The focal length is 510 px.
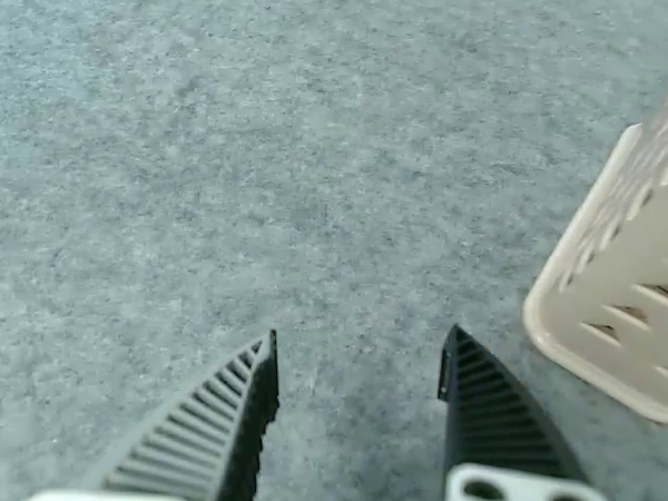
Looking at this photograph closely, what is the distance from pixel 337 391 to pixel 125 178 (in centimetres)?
9.9

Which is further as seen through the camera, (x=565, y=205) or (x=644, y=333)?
(x=565, y=205)

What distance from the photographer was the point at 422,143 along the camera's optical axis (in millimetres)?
181

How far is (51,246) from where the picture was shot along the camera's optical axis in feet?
0.52

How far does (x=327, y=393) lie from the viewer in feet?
0.48

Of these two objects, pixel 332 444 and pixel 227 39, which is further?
pixel 227 39

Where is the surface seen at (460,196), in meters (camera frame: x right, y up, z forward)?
(0.043, 0.018, 0.174)

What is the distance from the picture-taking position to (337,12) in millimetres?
205

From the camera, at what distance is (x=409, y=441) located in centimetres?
14.4

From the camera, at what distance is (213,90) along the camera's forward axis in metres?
0.18

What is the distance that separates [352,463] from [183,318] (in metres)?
0.07

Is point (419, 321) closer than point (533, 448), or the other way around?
point (533, 448)

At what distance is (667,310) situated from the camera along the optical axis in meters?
0.12

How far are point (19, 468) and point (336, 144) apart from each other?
0.447ft

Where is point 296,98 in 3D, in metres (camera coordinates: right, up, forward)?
(-0.014, 0.056, 0.186)

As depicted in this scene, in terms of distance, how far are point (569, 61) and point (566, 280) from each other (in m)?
0.10

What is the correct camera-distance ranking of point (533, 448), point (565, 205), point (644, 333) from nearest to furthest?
point (533, 448) → point (644, 333) → point (565, 205)

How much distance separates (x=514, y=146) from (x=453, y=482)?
0.14 metres

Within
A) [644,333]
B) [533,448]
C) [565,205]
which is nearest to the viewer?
[533,448]

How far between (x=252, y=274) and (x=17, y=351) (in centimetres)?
7.1

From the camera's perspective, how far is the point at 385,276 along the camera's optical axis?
0.530 feet

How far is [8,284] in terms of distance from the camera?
0.15 m

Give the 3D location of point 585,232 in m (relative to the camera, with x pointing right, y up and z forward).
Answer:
(0.078, 0.006, 0.160)
